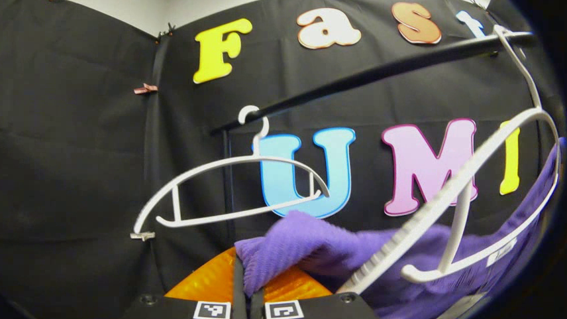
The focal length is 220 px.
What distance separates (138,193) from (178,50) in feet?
2.614

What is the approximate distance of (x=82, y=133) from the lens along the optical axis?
48.3 cm

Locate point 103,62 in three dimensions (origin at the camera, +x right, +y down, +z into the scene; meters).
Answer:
(-0.739, -0.461, 0.555)

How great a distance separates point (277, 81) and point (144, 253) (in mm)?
911

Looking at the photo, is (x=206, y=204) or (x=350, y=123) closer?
(x=350, y=123)

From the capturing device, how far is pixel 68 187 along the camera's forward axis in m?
0.409

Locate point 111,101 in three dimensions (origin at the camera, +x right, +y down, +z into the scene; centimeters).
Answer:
(-68.1, -25.9, 61.4)

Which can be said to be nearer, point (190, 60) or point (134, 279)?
point (134, 279)

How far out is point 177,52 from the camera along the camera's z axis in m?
0.819

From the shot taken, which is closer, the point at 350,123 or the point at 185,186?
the point at 350,123

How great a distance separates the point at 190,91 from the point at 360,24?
29.76 inches

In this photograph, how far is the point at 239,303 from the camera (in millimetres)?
73

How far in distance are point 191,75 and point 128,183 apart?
0.581 m

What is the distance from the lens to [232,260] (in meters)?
0.114

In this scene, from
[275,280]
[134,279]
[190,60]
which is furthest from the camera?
[190,60]

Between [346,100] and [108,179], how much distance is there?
881mm

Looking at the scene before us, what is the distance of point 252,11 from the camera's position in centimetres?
73.4

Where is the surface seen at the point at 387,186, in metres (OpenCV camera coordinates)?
(0.310, 0.093, 0.568)

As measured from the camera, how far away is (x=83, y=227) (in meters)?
0.430

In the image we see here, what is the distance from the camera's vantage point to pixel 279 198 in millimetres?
667

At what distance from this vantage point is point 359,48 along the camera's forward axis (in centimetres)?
61.2

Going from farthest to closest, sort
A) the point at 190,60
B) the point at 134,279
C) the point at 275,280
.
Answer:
the point at 190,60 > the point at 134,279 > the point at 275,280

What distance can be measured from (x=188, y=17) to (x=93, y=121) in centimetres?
125.8
